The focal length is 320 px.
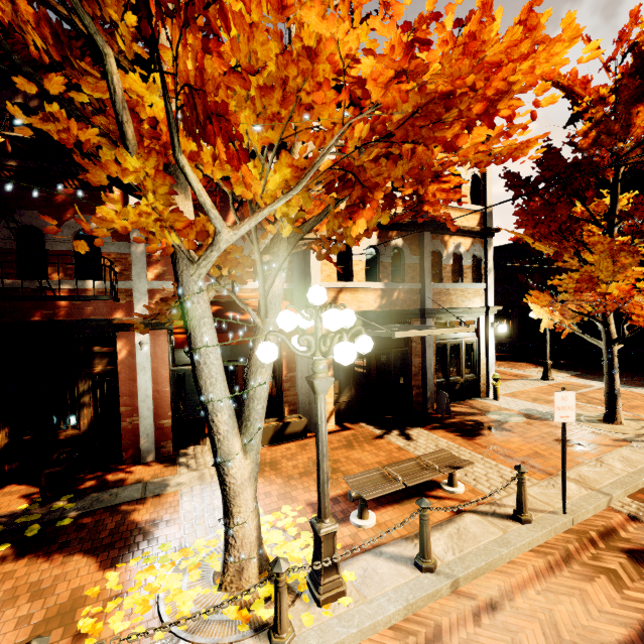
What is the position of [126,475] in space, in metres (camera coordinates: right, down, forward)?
(-4.25, 3.33, 7.01)

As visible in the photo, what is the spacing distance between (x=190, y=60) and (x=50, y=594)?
6002mm

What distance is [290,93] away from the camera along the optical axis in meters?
2.97

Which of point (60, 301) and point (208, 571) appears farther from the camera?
point (60, 301)

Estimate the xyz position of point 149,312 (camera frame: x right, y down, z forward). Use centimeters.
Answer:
(-414, -22, 774)

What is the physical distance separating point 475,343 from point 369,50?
36.7 ft

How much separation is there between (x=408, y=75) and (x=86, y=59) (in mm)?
4281

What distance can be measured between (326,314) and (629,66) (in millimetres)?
9661

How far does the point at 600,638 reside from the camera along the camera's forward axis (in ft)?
11.2

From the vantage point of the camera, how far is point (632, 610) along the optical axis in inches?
146

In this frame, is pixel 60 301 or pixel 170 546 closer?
pixel 170 546

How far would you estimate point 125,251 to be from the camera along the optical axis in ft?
24.6

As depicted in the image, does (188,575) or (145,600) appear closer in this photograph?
(145,600)

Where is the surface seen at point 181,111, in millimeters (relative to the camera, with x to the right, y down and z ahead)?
(-1004, -1510, 2309)

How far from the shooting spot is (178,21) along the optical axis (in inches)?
75.5

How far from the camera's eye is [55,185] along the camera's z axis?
22.6 ft

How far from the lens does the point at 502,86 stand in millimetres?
2622

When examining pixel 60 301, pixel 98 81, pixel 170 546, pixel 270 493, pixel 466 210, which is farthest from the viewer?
pixel 466 210

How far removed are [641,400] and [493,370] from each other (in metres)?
4.88

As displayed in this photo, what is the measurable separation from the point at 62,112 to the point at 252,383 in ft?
10.2

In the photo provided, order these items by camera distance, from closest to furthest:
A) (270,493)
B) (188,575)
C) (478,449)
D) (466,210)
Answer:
(188,575) < (270,493) < (478,449) < (466,210)

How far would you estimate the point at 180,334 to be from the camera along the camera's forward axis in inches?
250

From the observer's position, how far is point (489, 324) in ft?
38.9
